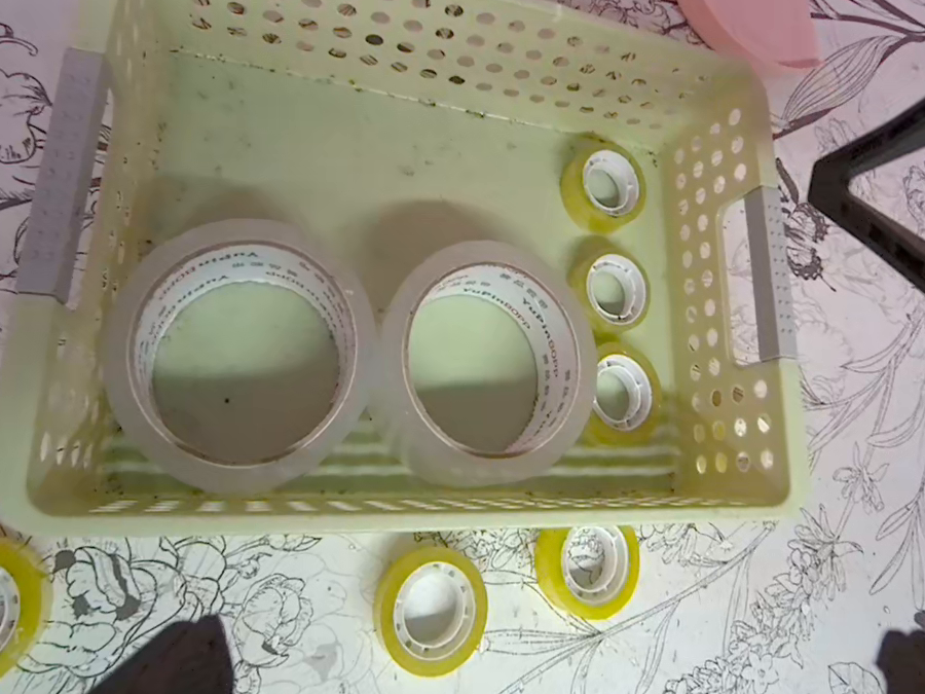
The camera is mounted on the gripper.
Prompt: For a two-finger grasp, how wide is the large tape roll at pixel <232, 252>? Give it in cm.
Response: Around 9.5cm, I'd say.

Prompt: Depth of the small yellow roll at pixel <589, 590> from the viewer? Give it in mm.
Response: It's roughly 329mm from the lens.

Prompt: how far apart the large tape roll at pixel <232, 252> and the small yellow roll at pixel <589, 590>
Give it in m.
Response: I get 0.214m.

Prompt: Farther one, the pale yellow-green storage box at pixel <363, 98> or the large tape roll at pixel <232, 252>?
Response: The pale yellow-green storage box, by depth.

